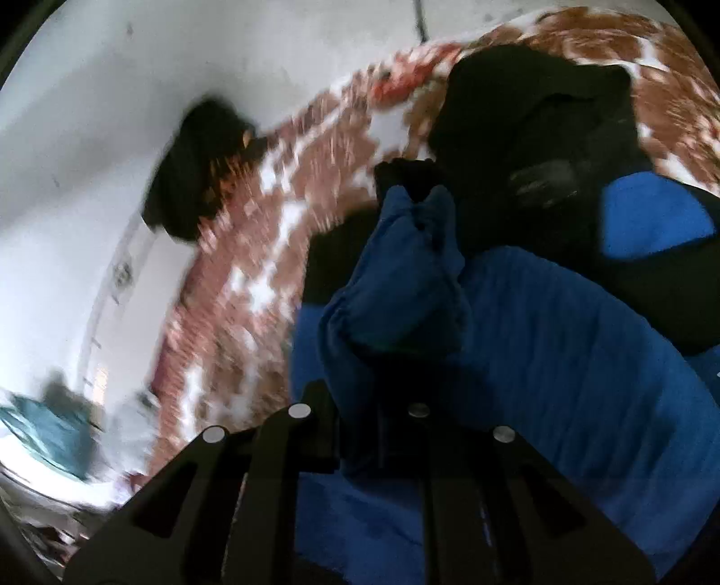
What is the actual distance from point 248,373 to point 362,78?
1.962 feet

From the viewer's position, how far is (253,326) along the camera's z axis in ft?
1.296

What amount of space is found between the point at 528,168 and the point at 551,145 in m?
0.042

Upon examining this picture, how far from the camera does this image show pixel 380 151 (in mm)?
377

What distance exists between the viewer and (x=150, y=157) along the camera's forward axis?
0.623 m

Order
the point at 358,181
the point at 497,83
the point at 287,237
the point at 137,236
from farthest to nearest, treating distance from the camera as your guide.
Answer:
the point at 137,236, the point at 287,237, the point at 358,181, the point at 497,83

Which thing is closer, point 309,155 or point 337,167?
point 337,167

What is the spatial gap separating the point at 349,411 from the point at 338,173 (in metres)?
0.411

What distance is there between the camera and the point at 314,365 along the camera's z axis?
25.0 centimetres

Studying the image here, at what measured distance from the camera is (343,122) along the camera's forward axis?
1.476 feet

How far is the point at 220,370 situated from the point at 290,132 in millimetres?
559

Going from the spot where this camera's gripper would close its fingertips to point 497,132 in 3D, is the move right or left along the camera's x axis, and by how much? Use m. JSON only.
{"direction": "right", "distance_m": 0.148}

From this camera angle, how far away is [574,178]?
175 mm

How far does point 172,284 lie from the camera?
0.714m

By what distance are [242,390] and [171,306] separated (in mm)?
503

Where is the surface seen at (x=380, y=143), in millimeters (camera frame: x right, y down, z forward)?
(31, -226, 378)

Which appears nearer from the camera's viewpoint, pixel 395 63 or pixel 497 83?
pixel 497 83

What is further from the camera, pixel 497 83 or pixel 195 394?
pixel 195 394

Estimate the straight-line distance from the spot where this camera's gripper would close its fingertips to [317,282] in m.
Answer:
0.167

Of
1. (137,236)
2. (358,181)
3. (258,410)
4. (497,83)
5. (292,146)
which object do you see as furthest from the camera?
(137,236)

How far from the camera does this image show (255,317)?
0.401 m

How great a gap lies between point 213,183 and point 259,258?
40.2 centimetres

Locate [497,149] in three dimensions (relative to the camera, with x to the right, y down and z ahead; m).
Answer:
(0.144, -0.149, 0.237)

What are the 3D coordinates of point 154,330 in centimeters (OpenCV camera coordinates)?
(-64.1, 12.3, 67.6)

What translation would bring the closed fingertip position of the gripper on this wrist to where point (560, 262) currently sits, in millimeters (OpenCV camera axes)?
(147, -58, 36)

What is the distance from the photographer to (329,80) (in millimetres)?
521

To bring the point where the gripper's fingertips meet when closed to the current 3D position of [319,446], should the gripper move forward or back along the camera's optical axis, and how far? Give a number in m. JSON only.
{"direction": "back", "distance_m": 0.061}
